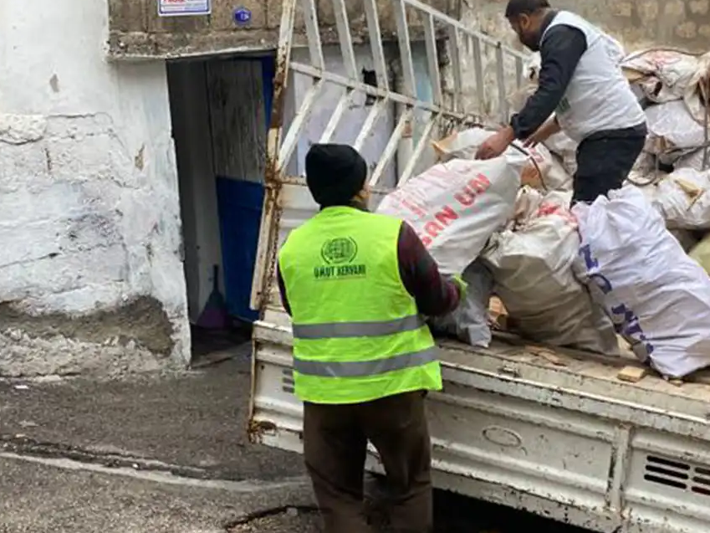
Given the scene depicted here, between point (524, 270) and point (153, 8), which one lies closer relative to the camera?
point (524, 270)

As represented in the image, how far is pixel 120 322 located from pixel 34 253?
619mm

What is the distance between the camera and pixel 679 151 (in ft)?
19.4

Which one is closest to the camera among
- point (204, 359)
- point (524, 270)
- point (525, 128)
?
point (524, 270)

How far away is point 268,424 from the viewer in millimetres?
3955

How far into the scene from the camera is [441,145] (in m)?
5.36

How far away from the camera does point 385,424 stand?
3314 millimetres

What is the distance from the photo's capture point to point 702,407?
10.4 ft

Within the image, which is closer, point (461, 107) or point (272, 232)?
point (272, 232)

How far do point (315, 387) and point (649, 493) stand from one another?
1058 millimetres

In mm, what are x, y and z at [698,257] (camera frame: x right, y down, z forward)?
(1586, -43, 4959)

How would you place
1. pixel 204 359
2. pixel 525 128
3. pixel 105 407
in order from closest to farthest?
1. pixel 525 128
2. pixel 105 407
3. pixel 204 359

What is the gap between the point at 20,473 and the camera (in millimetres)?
4521

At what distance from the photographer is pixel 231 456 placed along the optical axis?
16.2 feet

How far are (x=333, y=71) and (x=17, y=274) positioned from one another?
2.34m

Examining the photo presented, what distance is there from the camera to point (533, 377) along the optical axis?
11.4ft

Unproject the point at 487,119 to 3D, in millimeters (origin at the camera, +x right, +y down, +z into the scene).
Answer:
(739, -822, 6091)

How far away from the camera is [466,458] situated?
141 inches

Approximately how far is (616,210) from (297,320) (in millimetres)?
1169

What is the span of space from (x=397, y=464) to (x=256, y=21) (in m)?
3.47

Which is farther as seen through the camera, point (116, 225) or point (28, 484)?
point (116, 225)

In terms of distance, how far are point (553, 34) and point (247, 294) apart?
342cm

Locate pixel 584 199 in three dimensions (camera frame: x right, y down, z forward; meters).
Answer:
(1.03, -0.30, 4.84)
